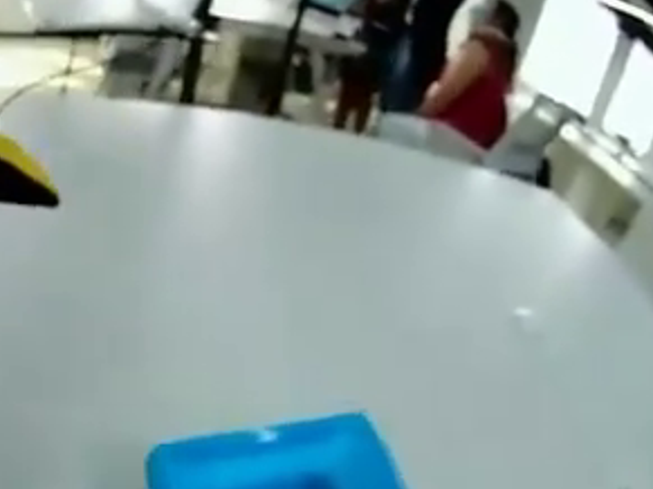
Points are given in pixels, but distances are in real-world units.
> Any idea how far the spot at (x=472, y=185) is from the spot at (x=16, y=373)? Reply in plain English.
It's about 805 millimeters.
> Any idea how far the spot at (x=93, y=133) is from the spot at (x=313, y=135)? Reply in plain English.
It's about 351 millimeters.
> Any idea how far the spot at (x=387, y=238) is from the spot at (x=142, y=270)? Reply in plain English.
It's about 292 millimeters.
